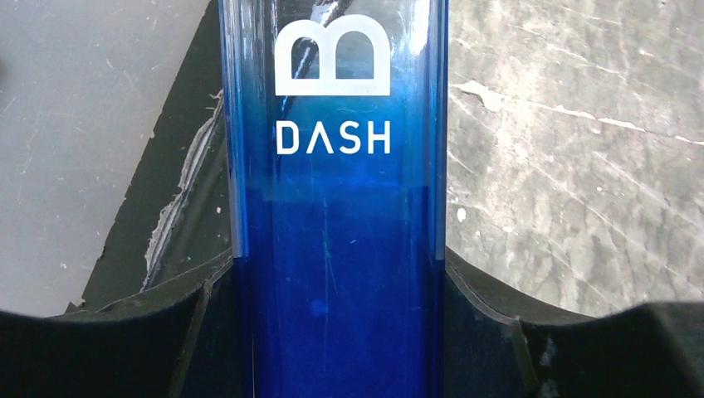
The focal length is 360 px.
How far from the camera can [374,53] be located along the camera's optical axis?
0.091 m

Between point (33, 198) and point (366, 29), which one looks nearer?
point (366, 29)

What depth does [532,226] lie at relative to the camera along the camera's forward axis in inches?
8.64

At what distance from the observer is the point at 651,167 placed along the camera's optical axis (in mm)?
210

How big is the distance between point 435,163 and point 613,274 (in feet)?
0.574

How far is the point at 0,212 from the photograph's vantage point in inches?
12.65

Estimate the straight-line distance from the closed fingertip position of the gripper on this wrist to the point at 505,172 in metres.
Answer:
0.132

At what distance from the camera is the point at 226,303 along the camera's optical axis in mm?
95

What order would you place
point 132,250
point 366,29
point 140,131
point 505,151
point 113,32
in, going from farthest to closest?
point 113,32, point 140,131, point 132,250, point 505,151, point 366,29

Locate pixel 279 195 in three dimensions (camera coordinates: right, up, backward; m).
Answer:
(-0.021, 0.001, -0.094)

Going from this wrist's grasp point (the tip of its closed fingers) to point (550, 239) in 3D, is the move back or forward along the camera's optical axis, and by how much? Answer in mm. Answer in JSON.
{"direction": "forward", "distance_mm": 67}

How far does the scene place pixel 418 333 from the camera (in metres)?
0.098

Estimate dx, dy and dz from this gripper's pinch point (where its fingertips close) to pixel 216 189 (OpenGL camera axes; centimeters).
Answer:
(-10.3, 2.5, -12.7)

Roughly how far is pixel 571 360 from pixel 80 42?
0.446 m

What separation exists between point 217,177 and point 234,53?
20.2cm

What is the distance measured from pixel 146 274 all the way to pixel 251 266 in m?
0.224

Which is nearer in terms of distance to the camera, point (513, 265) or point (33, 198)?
point (513, 265)

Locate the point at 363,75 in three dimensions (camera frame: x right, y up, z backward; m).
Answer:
(0.001, 0.031, -0.091)

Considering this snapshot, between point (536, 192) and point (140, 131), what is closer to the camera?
point (536, 192)

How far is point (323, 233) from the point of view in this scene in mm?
95

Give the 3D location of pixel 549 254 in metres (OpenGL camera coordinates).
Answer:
(0.114, -0.035, -0.215)

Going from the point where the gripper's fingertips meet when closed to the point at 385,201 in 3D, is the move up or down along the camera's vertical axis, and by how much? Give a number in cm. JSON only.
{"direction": "up", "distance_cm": 1.7}

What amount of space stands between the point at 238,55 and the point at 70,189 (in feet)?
1.011

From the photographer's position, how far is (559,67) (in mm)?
233

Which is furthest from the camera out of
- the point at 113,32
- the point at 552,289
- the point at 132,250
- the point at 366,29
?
the point at 113,32

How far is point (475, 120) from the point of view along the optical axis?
24.0cm

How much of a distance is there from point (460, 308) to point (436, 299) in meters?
0.016
